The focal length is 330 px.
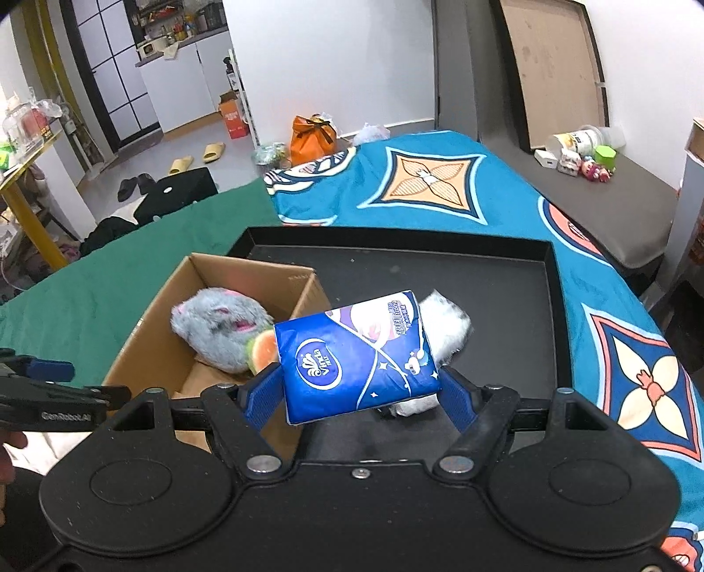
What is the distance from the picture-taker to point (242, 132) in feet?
5.953

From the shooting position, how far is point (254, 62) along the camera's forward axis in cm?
108.6

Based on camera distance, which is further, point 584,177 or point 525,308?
point 584,177

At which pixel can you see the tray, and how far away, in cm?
(528, 308), 32.6 cm

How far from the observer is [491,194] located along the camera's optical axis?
0.457 meters

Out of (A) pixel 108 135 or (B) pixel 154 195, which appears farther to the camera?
(A) pixel 108 135

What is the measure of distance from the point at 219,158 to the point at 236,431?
6.514 feet

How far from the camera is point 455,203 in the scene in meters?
0.459

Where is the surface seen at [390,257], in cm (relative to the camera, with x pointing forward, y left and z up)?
(40.4, -3.6, 4.0)

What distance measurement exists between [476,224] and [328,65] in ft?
4.009

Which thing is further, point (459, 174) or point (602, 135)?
point (602, 135)

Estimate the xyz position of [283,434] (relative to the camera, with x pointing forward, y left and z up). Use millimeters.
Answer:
(225, 59, -109)

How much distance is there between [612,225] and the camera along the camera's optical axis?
430 mm

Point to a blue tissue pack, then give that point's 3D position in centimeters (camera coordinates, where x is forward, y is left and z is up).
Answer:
(356,356), at (13.1, 0.2, -2.7)

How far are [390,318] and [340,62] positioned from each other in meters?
1.478

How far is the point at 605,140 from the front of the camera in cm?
54.6

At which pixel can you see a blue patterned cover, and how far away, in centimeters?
(440, 185), 49.0 centimeters

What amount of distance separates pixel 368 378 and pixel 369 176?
0.464m

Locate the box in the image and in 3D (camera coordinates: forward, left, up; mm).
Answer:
(144,348), at (259, 205, -55)

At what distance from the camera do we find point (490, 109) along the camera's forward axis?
59.9 cm

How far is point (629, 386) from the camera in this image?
9.61 inches
